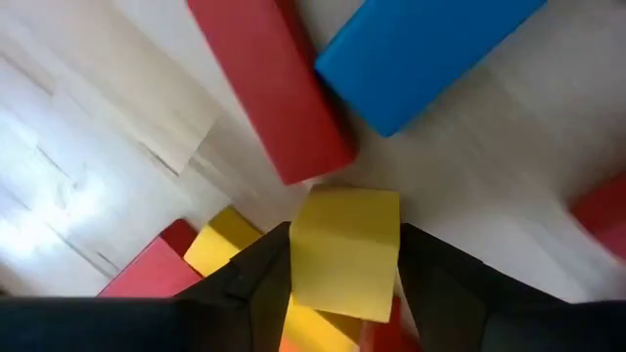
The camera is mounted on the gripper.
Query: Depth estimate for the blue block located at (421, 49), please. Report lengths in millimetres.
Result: About 75 mm.
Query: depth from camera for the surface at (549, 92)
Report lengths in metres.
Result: Roughly 0.08 m from the viewpoint.
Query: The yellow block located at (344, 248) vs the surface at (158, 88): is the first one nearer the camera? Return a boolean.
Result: True
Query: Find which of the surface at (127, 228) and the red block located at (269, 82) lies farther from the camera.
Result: The surface at (127, 228) is farther.
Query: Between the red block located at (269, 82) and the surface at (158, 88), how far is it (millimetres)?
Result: About 54 mm.
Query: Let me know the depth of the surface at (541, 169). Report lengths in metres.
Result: Its depth is about 0.09 m.
